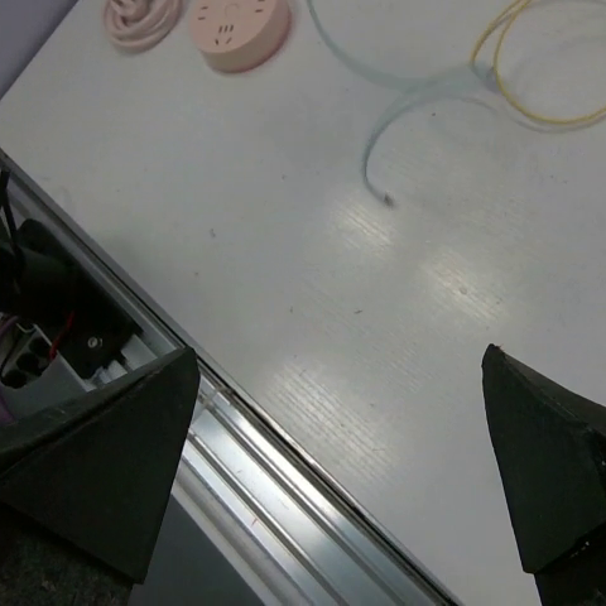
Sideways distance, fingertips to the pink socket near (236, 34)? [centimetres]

Left 11.2 centimeters

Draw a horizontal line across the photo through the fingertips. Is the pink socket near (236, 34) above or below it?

Above

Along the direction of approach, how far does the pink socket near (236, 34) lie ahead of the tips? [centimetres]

41.7 centimeters

